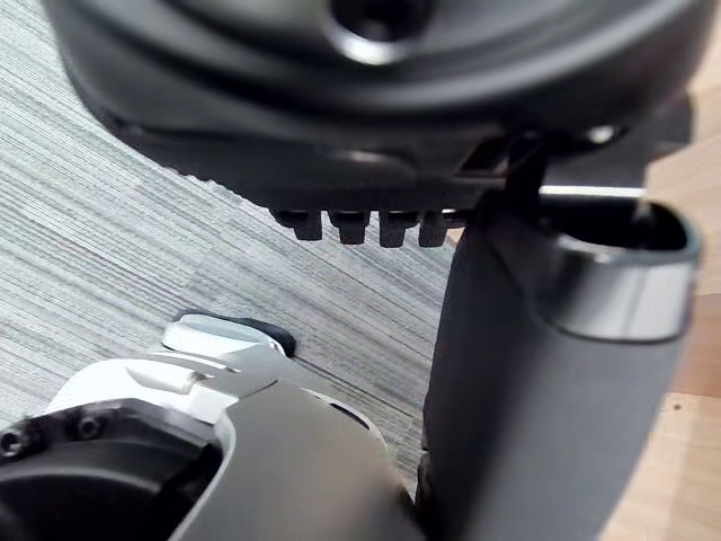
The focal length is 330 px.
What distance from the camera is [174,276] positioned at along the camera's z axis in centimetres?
55.1

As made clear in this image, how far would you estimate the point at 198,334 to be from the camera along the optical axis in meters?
0.526

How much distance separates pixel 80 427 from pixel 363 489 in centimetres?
6.2

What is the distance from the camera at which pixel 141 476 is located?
0.071 meters

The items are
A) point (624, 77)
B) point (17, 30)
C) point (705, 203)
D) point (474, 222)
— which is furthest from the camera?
point (17, 30)

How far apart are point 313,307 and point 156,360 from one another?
21.08 inches

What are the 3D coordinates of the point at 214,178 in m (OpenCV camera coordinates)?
(-0.029, -0.020, 0.062)

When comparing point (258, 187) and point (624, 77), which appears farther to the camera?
point (258, 187)

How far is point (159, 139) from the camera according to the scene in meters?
0.047

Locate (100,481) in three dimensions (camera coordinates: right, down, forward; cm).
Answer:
(-5.5, 3.9, 6.7)

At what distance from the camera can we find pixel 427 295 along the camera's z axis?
702 millimetres

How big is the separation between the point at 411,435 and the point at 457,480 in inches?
26.03

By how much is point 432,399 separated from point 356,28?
63 mm

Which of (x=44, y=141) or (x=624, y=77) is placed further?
(x=44, y=141)

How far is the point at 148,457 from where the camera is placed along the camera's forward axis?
0.068 metres

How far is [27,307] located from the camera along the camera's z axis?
1.593 feet

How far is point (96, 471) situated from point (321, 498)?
46 mm

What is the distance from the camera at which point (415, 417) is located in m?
0.672

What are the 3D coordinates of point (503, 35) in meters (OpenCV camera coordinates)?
(0.014, -0.028, 0.037)

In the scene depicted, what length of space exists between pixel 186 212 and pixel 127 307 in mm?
175

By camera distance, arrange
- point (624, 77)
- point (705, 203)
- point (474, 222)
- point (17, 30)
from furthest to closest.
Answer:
point (17, 30) > point (705, 203) > point (474, 222) > point (624, 77)

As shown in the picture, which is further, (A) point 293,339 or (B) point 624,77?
(A) point 293,339

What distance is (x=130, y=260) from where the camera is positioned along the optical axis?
53.3 centimetres
